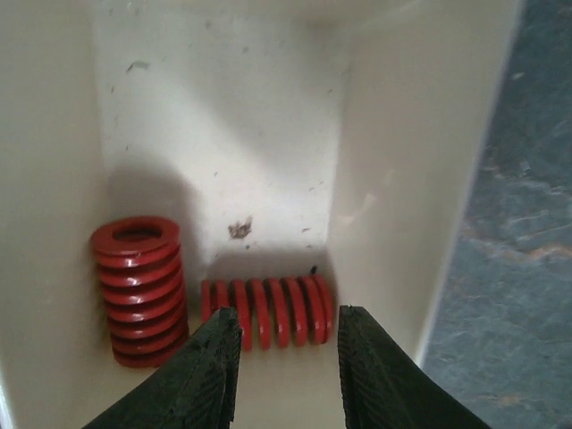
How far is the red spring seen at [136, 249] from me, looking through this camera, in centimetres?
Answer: ~11.6 cm
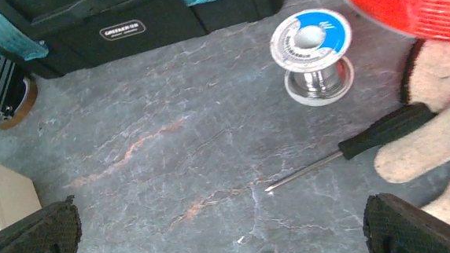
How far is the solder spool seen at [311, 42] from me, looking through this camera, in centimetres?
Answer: ~25.0 cm
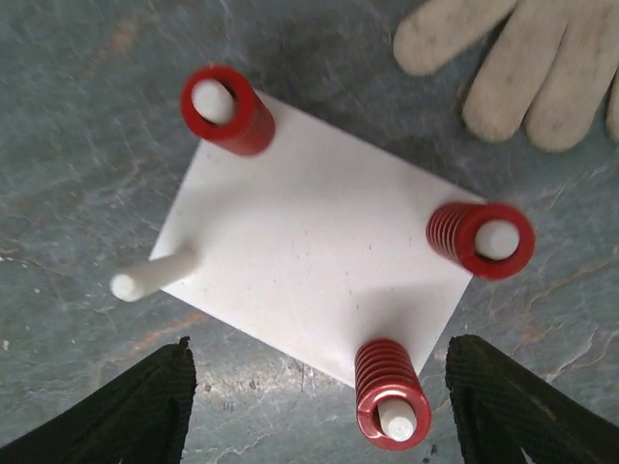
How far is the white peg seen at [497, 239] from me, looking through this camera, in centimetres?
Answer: ~14.0 cm
